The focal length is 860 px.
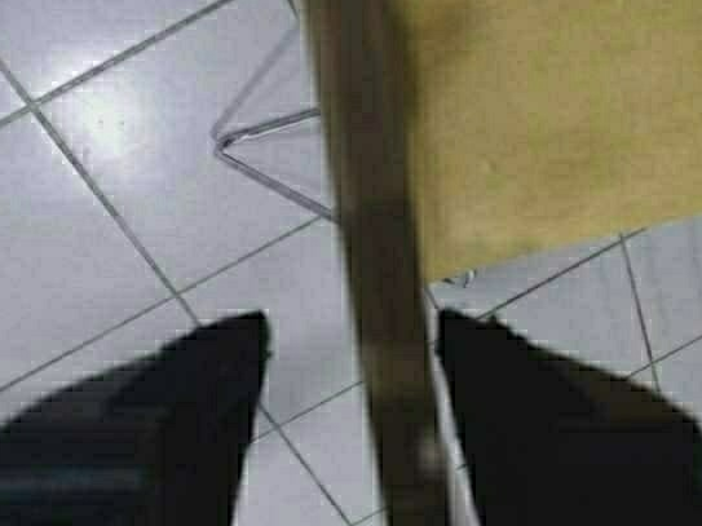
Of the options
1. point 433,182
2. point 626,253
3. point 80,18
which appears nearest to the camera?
point 433,182

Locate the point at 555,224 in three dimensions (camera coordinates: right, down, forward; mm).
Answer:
(146, -28, 617)

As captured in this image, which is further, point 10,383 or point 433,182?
point 10,383

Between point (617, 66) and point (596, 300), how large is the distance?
578 millimetres

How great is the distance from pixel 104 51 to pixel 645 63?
19.26 inches

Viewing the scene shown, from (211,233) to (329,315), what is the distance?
0.17 metres

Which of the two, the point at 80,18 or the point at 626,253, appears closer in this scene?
the point at 80,18

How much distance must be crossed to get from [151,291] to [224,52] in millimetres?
270

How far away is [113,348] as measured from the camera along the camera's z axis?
94.0 cm

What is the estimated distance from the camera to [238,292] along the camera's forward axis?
959 millimetres

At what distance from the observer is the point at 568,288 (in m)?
1.07

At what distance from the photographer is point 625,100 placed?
1.896 feet

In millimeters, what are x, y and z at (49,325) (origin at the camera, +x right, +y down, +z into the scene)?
(-322, 67, 927)

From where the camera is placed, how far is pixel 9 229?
86.7 centimetres

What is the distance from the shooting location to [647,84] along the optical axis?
1.882 ft

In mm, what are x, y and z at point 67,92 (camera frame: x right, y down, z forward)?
(-264, -160, 820)

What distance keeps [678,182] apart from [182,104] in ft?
1.54

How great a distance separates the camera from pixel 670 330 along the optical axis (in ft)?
3.78

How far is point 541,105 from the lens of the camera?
56.8cm

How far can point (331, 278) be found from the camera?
984mm

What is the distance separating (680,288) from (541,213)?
0.59 metres

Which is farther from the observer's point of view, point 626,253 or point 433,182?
point 626,253

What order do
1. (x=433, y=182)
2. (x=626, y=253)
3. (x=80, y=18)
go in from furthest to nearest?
(x=626, y=253) → (x=80, y=18) → (x=433, y=182)
